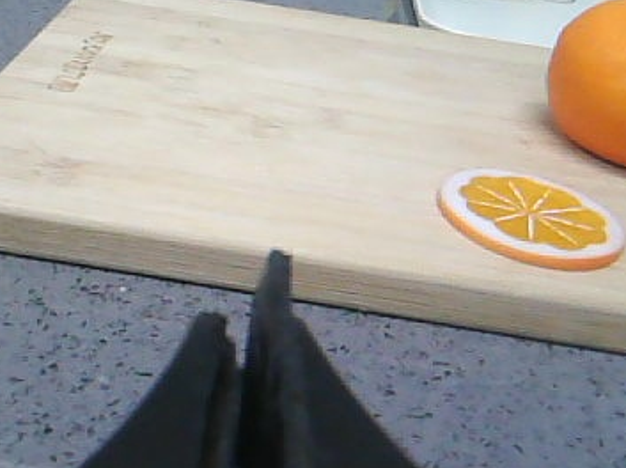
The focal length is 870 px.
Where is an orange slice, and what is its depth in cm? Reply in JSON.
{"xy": [529, 218], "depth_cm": 27.7}
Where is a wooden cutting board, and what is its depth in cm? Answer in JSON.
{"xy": [174, 135], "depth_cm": 30.7}
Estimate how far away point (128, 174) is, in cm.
27.7
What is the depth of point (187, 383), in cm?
10.1
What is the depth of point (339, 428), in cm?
8.9
